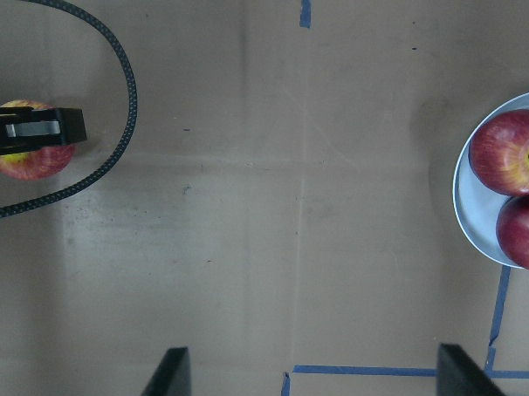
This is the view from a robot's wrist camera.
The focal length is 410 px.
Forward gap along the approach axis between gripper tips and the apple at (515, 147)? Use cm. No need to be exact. 20cm
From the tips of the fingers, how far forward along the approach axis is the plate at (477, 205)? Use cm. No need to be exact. 27cm
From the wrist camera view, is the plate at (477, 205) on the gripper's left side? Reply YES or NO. NO
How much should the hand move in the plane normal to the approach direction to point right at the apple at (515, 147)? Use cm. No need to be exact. Right by 19cm, up by 9cm
